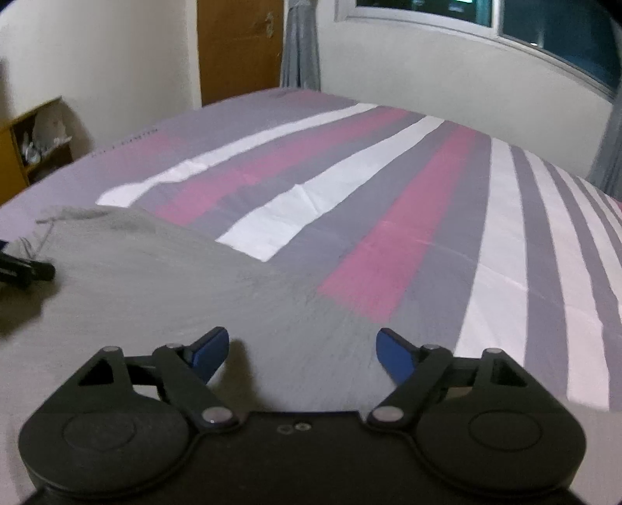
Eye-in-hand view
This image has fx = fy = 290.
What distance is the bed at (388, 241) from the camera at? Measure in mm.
The camera is 266 mm from the bed at (388, 241).

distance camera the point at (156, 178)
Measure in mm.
Close to 344 mm.

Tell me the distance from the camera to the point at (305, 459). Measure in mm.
Depth: 45 mm.

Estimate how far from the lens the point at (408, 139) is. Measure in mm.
Roughly 529 mm from the viewpoint.

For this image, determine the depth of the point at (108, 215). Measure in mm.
Roughly 282 mm.

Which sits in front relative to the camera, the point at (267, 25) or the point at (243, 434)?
That's the point at (243, 434).

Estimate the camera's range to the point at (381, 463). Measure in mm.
Maybe 43 mm.

